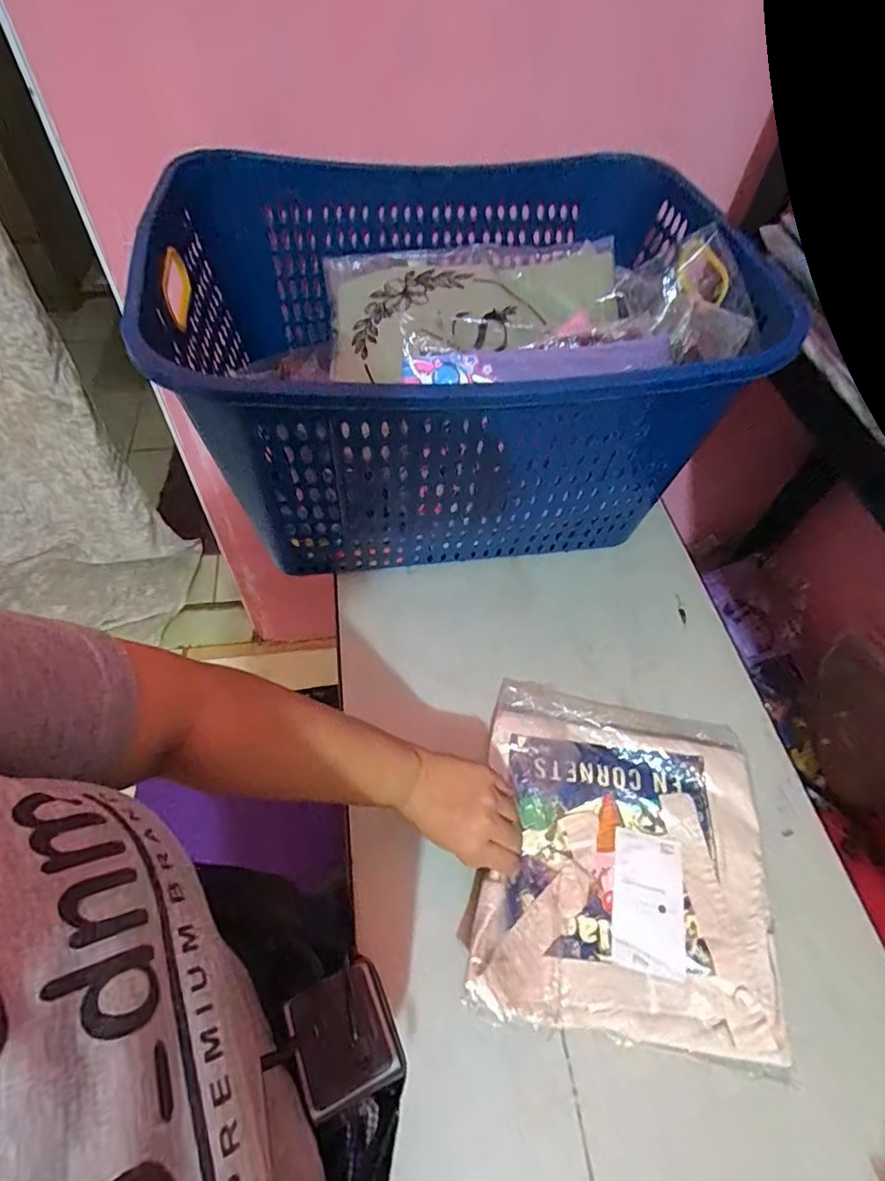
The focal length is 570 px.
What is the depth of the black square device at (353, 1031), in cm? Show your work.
Endpoints: (323, 979), (363, 1101)
True span ~ 6.3 cm
Apparent span = sqrt((363 - 323)**2 + (1101 - 979)**2) = 128 px
Distance = focal length * true span / apparent span = 570 * 6.3 / 128 = 28.1 cm
